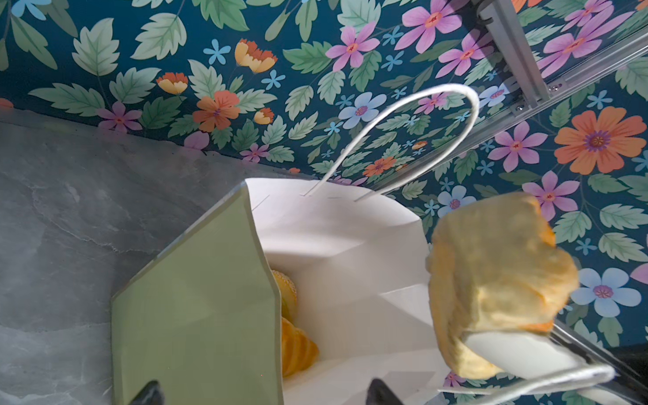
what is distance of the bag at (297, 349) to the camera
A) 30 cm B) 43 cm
A

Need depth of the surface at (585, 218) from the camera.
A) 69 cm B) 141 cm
A

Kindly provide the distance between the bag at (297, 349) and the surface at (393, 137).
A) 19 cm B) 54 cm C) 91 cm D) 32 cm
B

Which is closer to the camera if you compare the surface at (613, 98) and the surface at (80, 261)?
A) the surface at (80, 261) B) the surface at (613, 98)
A

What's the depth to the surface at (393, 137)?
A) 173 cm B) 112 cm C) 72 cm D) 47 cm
C

